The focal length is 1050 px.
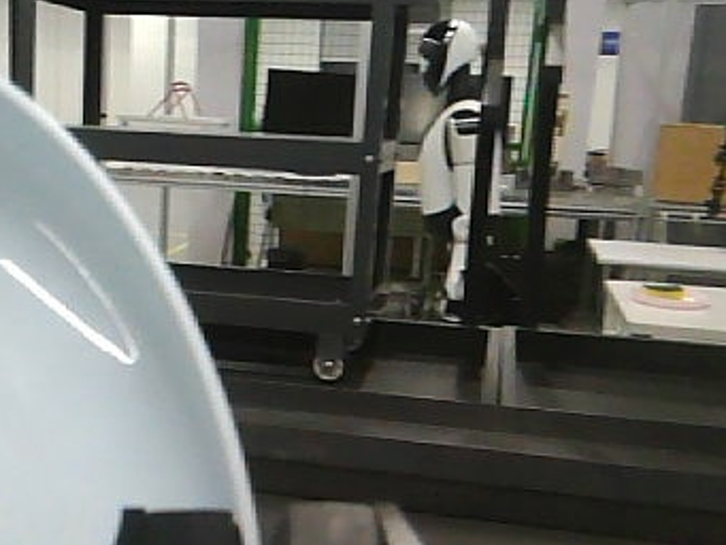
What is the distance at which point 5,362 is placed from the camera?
15.5 cm

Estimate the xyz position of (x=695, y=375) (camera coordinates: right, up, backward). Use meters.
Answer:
(0.488, -0.154, -1.628)

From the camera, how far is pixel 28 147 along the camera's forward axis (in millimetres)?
144

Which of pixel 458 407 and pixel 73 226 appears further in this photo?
pixel 458 407

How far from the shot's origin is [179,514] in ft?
0.355

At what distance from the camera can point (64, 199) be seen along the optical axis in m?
0.144

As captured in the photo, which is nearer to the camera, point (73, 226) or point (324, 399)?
point (73, 226)

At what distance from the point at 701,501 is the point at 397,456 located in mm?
294

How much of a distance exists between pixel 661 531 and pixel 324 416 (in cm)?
37.9

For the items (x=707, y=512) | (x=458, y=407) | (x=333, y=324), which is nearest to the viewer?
(x=707, y=512)

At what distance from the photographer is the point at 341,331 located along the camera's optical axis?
1.615 meters

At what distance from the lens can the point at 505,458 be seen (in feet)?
3.545

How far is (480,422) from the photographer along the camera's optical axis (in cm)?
122.8

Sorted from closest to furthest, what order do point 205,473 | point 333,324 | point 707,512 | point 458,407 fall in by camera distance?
point 205,473 → point 707,512 → point 458,407 → point 333,324

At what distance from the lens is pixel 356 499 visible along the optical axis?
1109mm

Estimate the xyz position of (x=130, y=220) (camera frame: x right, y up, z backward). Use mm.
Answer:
(-30, 7, -133)

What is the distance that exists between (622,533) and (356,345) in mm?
609

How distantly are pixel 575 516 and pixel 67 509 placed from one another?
3.253 feet

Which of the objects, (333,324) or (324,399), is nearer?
(324,399)

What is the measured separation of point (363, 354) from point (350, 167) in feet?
1.001

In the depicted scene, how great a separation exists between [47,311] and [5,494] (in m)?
0.028

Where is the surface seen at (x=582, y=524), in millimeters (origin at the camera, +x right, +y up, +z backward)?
(217, -253, -1084)

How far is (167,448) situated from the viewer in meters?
0.144
